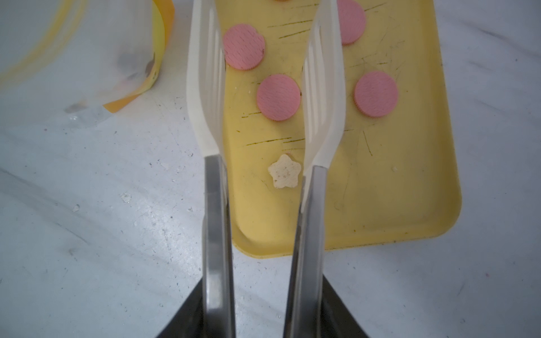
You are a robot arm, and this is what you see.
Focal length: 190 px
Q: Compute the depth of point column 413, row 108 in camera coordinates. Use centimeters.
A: about 18.9cm
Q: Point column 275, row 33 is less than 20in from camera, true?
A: yes
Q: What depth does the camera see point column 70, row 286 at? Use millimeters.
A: about 178mm
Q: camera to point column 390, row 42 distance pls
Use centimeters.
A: about 19.1cm
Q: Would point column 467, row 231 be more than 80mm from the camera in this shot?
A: yes
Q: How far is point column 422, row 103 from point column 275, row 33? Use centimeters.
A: about 16.0cm
